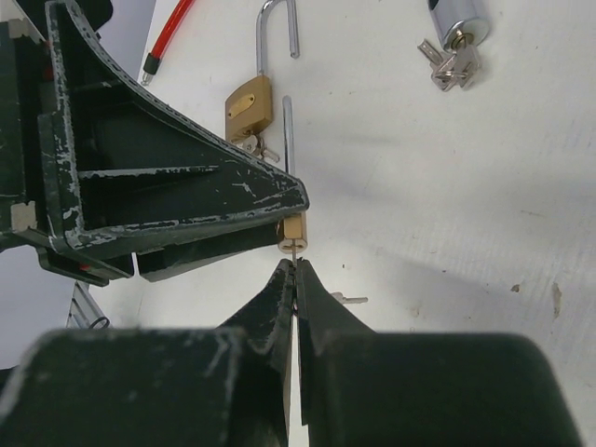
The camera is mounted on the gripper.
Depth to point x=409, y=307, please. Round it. 0.21 m
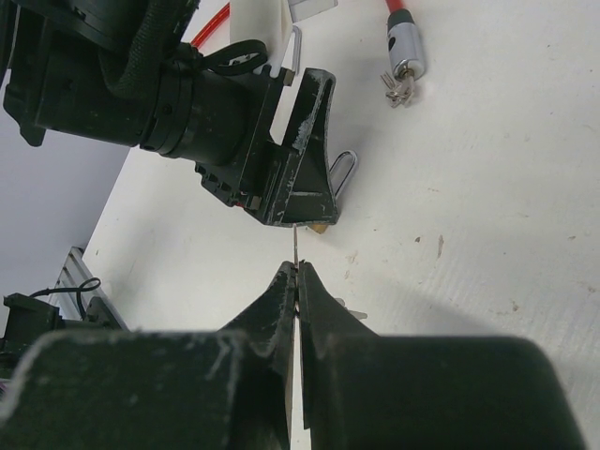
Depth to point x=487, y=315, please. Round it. 0.21 m
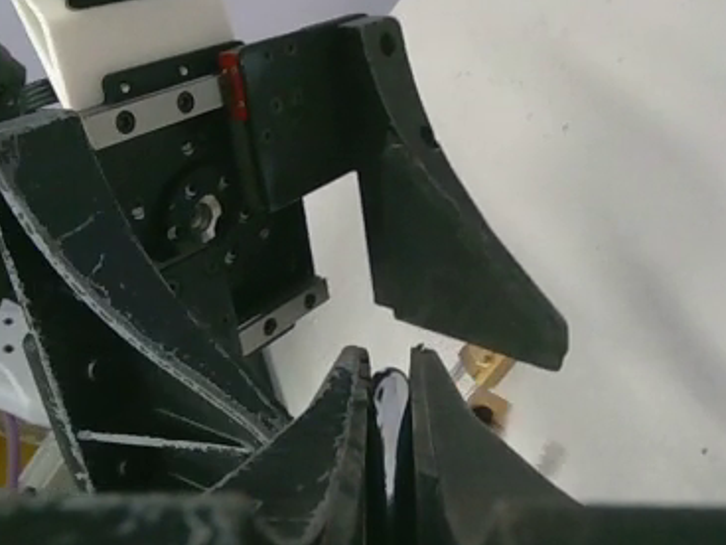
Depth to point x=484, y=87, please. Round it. 0.52 m
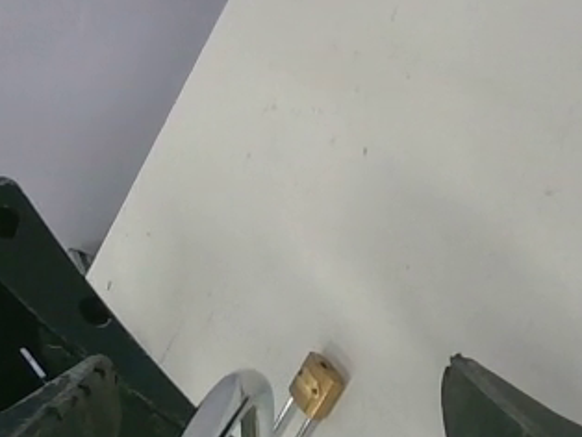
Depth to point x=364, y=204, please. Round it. 0.41 m
